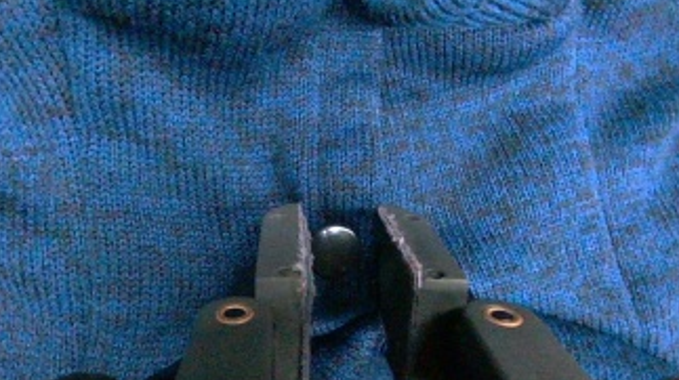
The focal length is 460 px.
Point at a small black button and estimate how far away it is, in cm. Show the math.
Pixel: (337, 246)
Edge pixels: (334, 225), (338, 275)
Span in pixels = sqrt((338 - 334)^2 + (275 - 225)^2) = 50 px
Real span ≈ 1.1 cm
Distance = focal length * real span / span in pixels = 460 * 1.1 / 50 = 10.1 cm
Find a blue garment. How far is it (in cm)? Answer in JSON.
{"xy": [116, 141], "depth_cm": 10.6}
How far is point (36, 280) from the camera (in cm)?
10.6
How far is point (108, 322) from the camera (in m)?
0.11
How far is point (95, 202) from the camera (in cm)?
10.6
